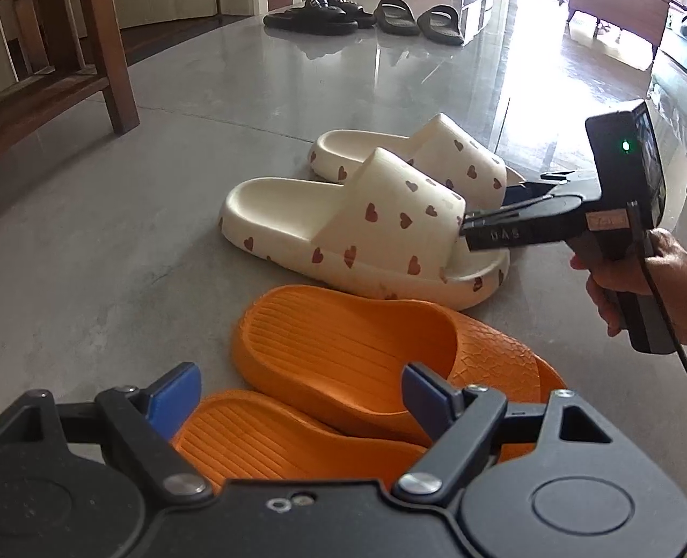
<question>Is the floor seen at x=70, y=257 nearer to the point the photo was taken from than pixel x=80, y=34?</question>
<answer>Yes.</answer>
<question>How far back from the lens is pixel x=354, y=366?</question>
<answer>25.3 cm.</answer>
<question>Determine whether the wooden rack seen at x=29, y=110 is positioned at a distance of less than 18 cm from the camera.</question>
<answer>No.</answer>
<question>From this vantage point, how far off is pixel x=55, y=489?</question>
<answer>4.8 cm.</answer>
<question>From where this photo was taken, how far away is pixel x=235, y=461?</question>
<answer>20.3 cm.</answer>
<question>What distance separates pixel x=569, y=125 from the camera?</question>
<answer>58.8 cm.</answer>
